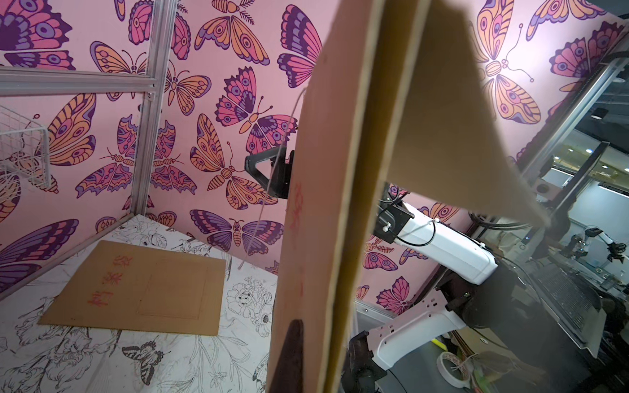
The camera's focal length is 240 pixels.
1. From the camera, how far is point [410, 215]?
16 in, roughly.
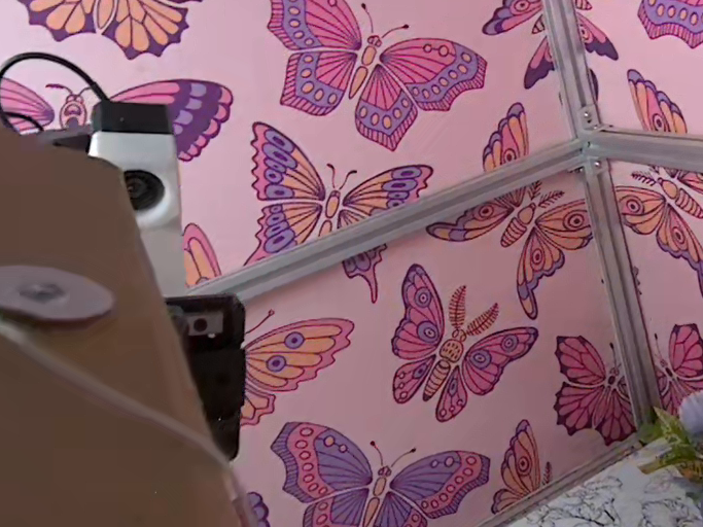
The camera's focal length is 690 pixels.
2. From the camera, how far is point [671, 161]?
28 in, roughly.
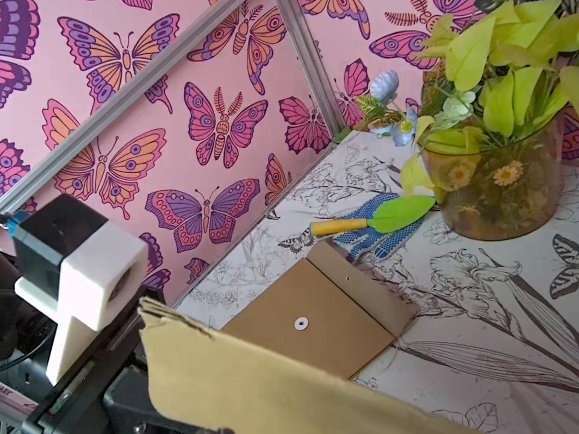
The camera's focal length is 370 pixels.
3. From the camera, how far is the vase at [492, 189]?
22 in, roughly.
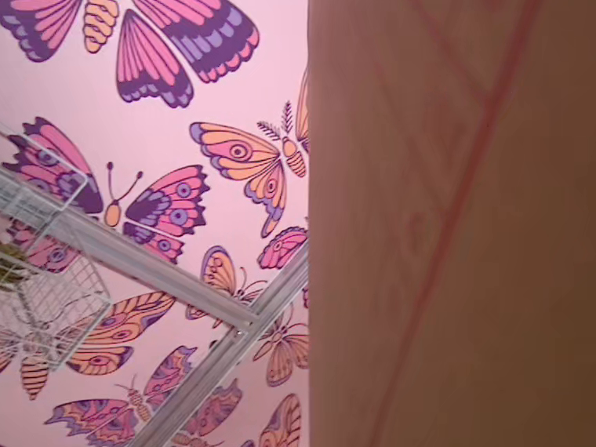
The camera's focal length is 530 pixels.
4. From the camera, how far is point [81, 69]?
22 in, roughly.
